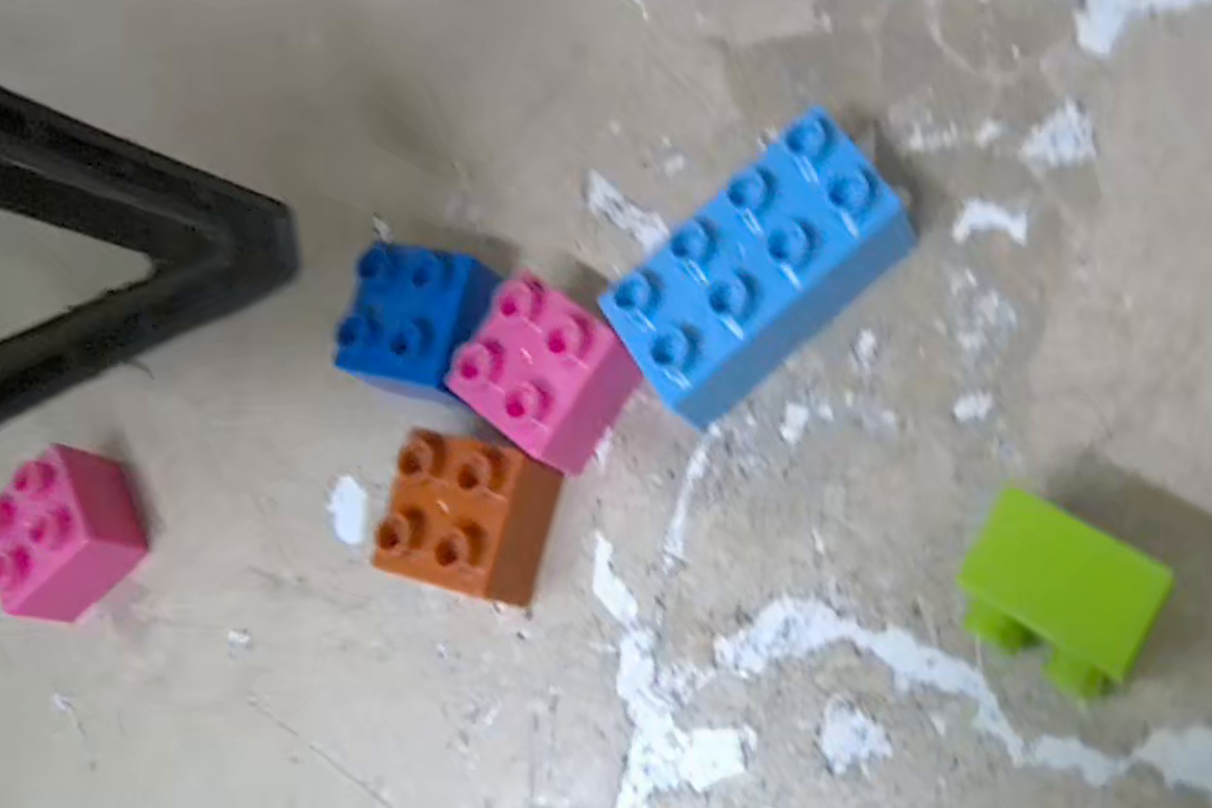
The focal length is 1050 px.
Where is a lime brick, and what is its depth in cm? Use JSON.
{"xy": [1056, 584], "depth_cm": 17.6}
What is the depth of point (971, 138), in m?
0.234
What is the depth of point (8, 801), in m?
0.285
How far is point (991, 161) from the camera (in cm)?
23.1
